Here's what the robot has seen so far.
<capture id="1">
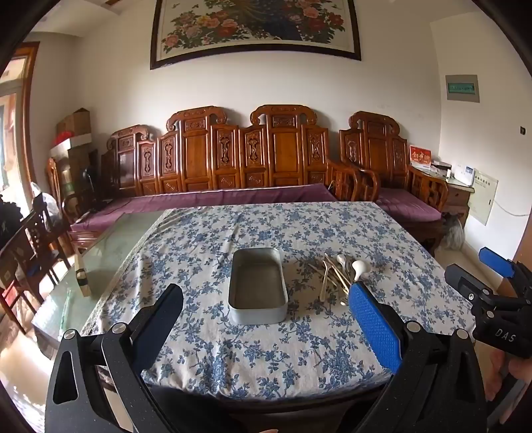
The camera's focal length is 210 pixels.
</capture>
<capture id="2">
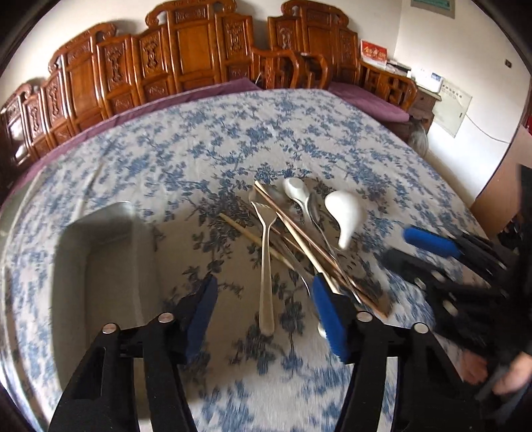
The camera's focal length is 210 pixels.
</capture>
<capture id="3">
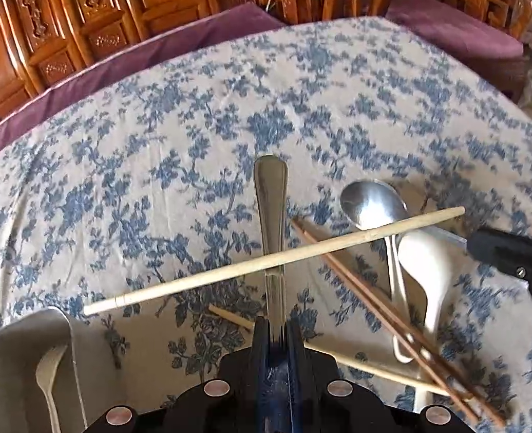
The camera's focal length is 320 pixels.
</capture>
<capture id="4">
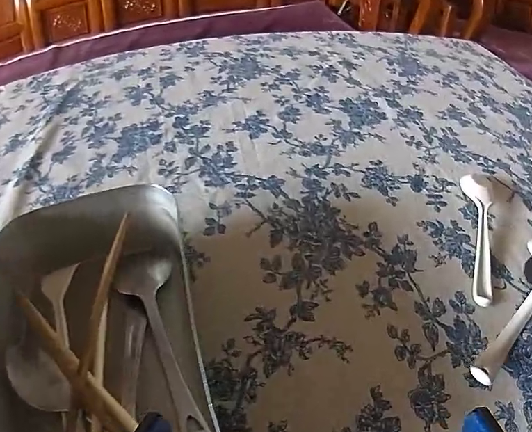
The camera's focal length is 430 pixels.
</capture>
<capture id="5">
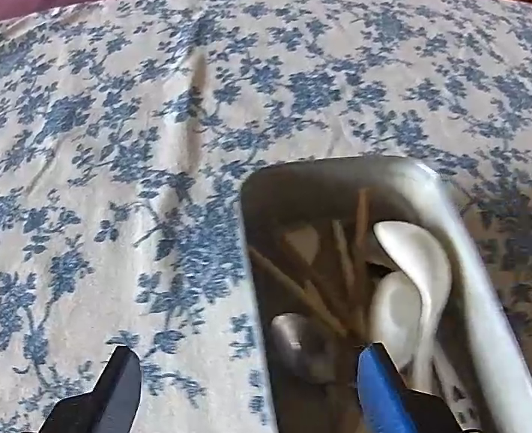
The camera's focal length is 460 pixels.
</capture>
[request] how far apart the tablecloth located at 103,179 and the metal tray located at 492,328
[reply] 0.28 m
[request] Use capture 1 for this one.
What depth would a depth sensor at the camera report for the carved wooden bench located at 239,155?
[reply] It's roughly 1.50 m from the lens.
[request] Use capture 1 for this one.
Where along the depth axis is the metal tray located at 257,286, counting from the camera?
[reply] I'd estimate 0.50 m.
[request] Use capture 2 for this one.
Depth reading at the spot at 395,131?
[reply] Roughly 0.90 m from the viewpoint.
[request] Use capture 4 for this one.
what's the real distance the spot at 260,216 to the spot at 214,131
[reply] Best guess: 0.13 m.
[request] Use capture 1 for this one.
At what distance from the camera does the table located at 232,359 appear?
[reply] Depth: 0.32 m.
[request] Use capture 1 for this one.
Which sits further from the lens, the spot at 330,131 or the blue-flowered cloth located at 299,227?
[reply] The spot at 330,131 is further.
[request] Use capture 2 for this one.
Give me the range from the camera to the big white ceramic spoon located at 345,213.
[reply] Approximately 0.21 m.
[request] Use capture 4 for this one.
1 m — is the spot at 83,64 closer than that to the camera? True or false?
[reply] True.
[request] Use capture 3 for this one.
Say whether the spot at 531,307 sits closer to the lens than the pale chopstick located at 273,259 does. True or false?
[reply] False.
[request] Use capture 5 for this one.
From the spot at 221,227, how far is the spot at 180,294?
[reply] I get 0.06 m.
